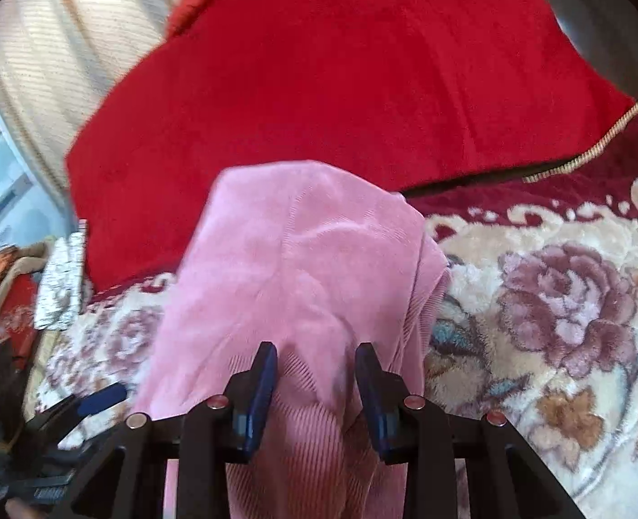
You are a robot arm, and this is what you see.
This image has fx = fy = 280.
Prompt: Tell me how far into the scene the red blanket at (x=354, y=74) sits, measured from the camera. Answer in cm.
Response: Roughly 32.6 cm from the viewpoint.

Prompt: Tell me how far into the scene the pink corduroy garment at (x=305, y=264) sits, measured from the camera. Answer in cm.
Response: Roughly 16.3 cm from the viewpoint.

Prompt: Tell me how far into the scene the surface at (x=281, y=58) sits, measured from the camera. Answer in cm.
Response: Roughly 35.4 cm from the viewpoint.

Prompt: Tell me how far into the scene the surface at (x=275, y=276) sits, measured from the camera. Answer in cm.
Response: Roughly 16.5 cm from the viewpoint.

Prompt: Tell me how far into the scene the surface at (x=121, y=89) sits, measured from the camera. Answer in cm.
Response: Roughly 48.0 cm from the viewpoint.

